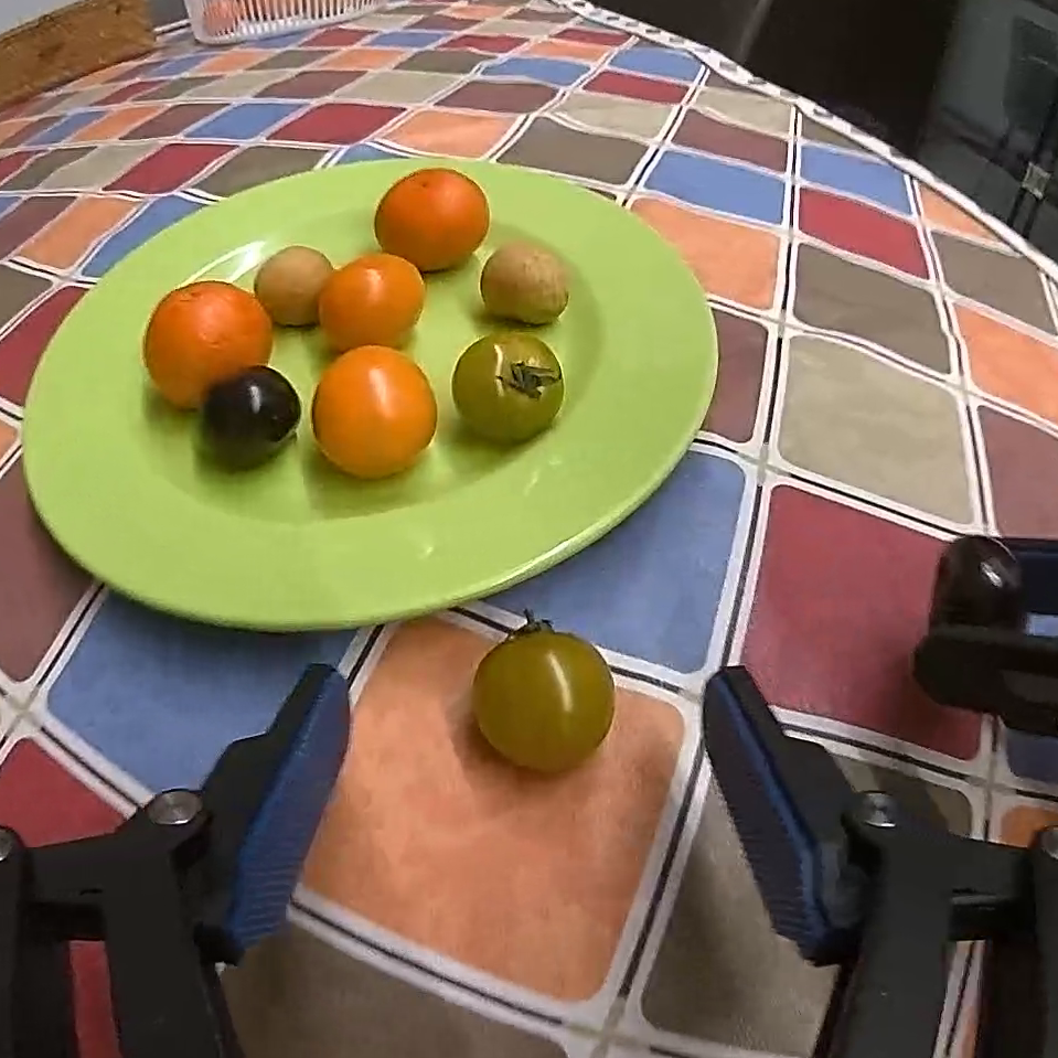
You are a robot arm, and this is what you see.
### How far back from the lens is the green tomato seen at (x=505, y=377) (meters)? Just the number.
0.165

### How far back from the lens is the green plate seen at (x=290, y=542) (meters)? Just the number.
0.149

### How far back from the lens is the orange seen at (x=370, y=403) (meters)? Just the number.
0.156

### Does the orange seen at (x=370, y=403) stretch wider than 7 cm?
no

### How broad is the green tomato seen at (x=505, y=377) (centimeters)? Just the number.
2.8

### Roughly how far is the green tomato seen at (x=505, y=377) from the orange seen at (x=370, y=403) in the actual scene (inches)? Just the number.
1.3

